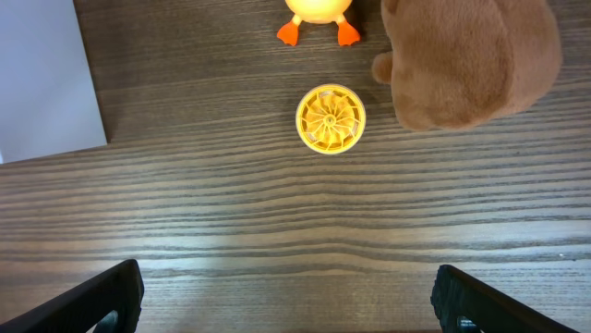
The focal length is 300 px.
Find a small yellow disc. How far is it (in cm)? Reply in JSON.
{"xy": [331, 109], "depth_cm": 21.9}
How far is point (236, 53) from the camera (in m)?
0.243
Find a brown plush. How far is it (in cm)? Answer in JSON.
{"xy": [471, 67], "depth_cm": 15.6}
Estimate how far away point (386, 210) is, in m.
0.253
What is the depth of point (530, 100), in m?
0.168
